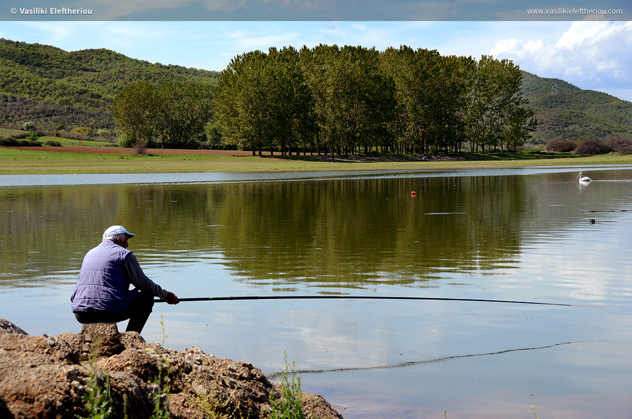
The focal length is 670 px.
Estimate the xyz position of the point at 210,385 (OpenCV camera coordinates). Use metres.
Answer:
(-0.93, 1.54, 5.86)

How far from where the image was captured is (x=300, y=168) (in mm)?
71812

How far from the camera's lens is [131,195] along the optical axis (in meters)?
35.5

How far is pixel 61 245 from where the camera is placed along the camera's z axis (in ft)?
58.4

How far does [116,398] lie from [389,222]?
1821cm

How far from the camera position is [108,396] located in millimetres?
4660

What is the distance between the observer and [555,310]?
10398 mm

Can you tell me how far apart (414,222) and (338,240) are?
487 centimetres

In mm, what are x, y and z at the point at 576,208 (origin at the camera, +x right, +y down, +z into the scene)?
(10438, -21, 26641)

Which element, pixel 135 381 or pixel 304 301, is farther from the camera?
pixel 304 301

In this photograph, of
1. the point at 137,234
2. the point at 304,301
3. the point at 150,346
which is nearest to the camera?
the point at 150,346

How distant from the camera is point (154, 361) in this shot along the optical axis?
6.08m

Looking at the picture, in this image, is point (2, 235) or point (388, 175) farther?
point (388, 175)

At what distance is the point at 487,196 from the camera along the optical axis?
33.4 meters

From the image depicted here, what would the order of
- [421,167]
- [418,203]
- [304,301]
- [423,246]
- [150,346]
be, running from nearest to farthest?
[150,346]
[304,301]
[423,246]
[418,203]
[421,167]

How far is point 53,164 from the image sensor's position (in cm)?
6725

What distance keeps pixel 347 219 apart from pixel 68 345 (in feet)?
58.9

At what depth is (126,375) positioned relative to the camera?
17.4ft

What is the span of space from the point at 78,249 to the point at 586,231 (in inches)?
568

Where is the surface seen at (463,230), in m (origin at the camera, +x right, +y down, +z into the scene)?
(4.49, 0.64, 20.23)

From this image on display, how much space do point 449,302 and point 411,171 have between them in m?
59.9

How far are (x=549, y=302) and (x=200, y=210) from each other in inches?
725

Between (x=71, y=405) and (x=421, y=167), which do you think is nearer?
(x=71, y=405)
